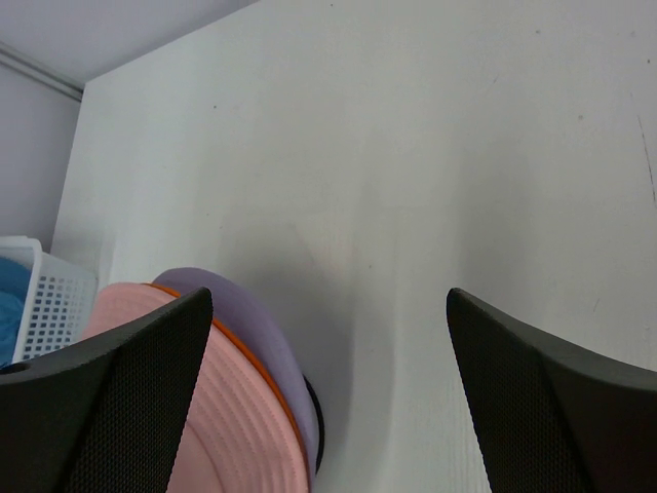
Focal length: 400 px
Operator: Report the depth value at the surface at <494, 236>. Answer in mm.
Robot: 337 mm
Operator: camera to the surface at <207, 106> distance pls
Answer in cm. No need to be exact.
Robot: 57 cm
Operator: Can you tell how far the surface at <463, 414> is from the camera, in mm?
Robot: 322 mm
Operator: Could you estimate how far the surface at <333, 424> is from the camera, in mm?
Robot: 378 mm
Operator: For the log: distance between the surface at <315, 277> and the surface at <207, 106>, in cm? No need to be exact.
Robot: 32 cm
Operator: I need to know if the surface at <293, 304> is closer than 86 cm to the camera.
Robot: yes
